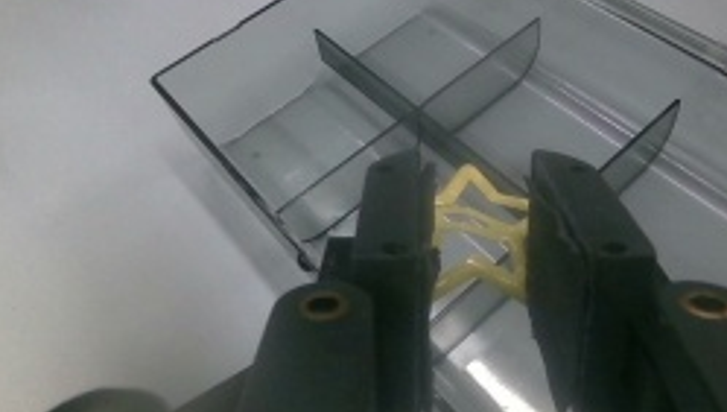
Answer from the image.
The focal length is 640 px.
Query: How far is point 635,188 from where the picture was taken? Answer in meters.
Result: 0.199 meters.
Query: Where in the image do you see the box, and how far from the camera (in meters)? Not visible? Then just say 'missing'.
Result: 240,130, 0.247 meters
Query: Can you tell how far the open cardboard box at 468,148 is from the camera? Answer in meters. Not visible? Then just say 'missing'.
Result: missing
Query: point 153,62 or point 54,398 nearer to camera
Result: Point 54,398.
